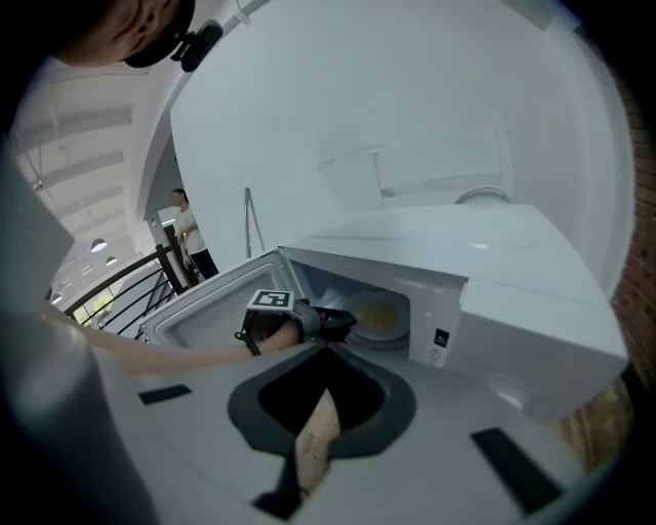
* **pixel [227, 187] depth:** 72.5 cm
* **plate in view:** Yep
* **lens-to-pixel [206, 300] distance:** 25.2 cm
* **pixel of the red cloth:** Not in frame
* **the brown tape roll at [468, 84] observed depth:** Not visible
